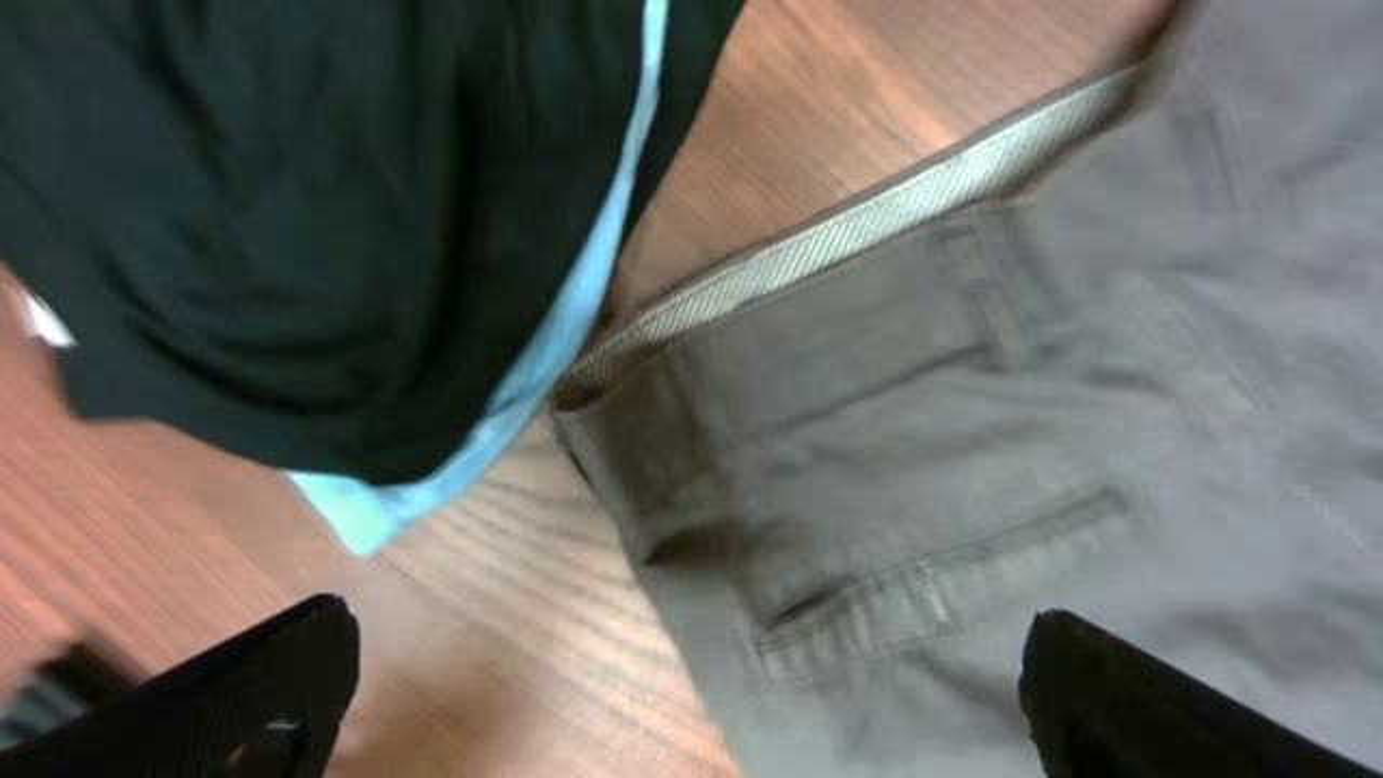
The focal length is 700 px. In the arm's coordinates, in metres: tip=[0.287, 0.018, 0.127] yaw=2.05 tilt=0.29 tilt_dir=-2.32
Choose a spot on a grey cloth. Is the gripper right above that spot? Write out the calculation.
Grey cloth: at (990, 428)
Spot straight below the gripper: (733, 414)
Error right in the picture ≈ 0.083 m
Error up in the picture ≈ -0.001 m
Picture right, in the arm's axes = (cos(yaw), sin(yaw)) = (cos(2.05), sin(2.05)) = (-0.461, 0.887)
Picture up, in the arm's axes = (-sin(yaw), cos(yaw)) = (-0.887, -0.461)
Move = error right · picture right + error up · picture up = 0.083 · (-0.461, 0.887) + (-0.001) · (-0.887, -0.461) = (-0.037, 0.074) m
Target = tip + move = (0.287, 0.018) + (-0.037, 0.074) = (0.250, 0.092) m
Distance to move = √((-0.037)² + 0.074²) = 0.083 m
Lined up (within 0.02 m)? 0.083 ≥ 0.02, so no
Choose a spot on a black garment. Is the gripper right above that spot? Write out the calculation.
Black garment: at (310, 171)
Spot straight below the gripper: (733, 414)
Error right in the picture ≈ -0.123 m
Error up in the picture ≈ 0.075 m
Picture right, in the arm's axes = (cos(yaw), sin(yaw)) = (cos(2.05), sin(2.05)) = (-0.461, 0.887)
Picture up, in the arm's axes = (-sin(yaw), cos(yaw)) = (-0.887, -0.461)
Move = error right · picture right + error up · picture up = -0.123 · (-0.461, 0.887) + 0.075 · (-0.887, -0.461) = (-0.010, -0.144) m
Target = tip + move = (0.287, 0.018) + (-0.010, -0.144) = (0.277, -0.126) m
Distance to move = √((-0.010)² + (-0.144)²) = 0.144 m
Lined up (within 0.02 m)? 0.144 ≥ 0.02, so no
